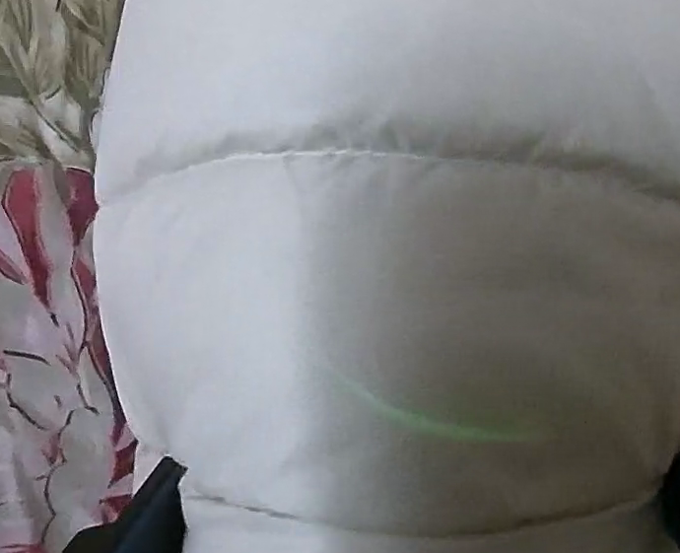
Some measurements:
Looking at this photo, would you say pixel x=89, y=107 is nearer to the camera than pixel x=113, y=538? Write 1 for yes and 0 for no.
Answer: 0
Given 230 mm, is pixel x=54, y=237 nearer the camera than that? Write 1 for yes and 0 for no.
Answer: 1
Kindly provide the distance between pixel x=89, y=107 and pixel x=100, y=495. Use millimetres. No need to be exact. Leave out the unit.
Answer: 85
